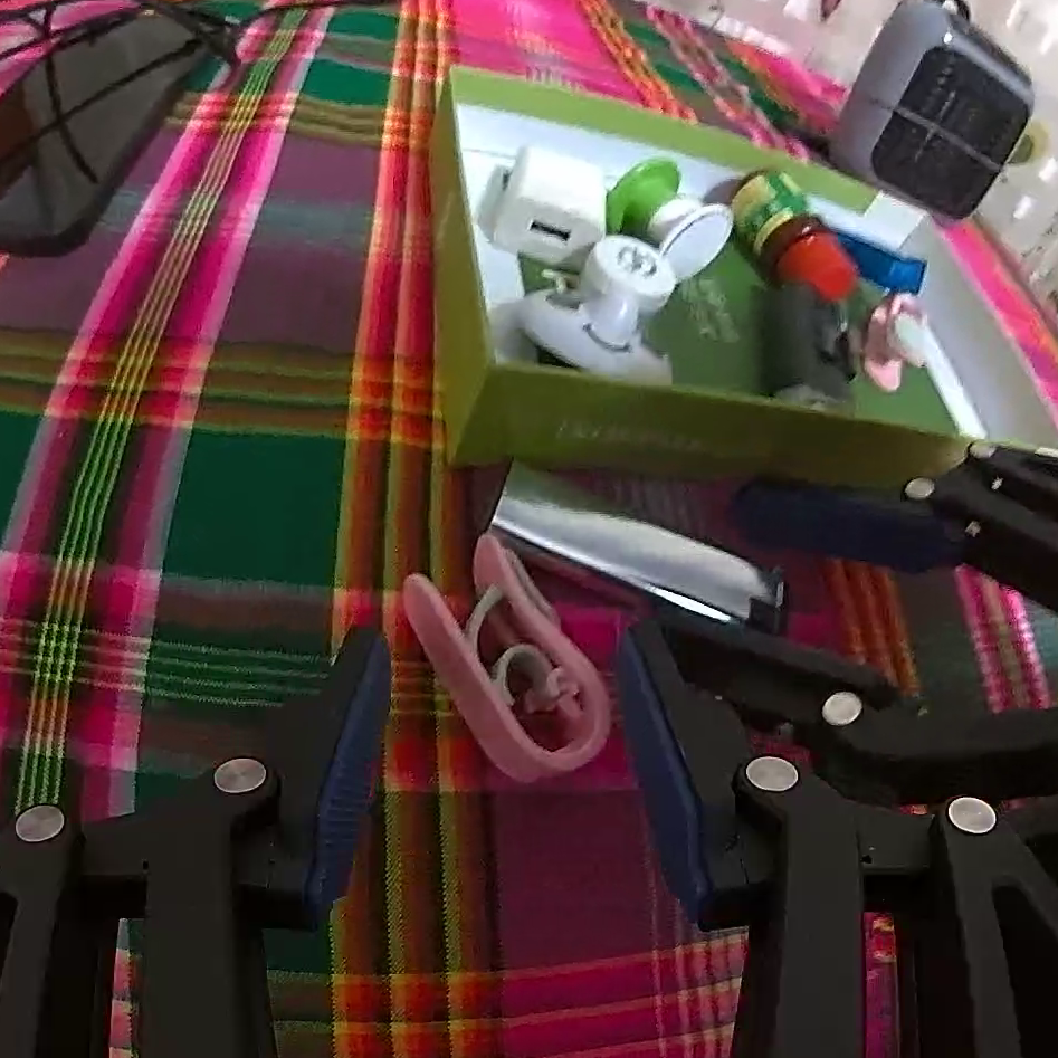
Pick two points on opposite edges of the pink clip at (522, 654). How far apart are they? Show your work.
Physical size ≈ 2.5 cm
Opposite edges: (452, 697), (563, 631)
Size in pixels = √((563 - 452)² + (697 - 631)²) = 129 px
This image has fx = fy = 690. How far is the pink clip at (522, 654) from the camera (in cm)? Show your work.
Depth = focal length × physical size / size in pixels = 690 × 2.5 / 129 = 13.4 cm
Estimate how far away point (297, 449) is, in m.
0.152
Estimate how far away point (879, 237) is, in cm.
28.6
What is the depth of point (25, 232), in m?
0.157
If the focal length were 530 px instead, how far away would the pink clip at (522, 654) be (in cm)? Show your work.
Depth = focal length × physical size / size in pixels = 530 × 2.5 / 129 = 10.3 cm
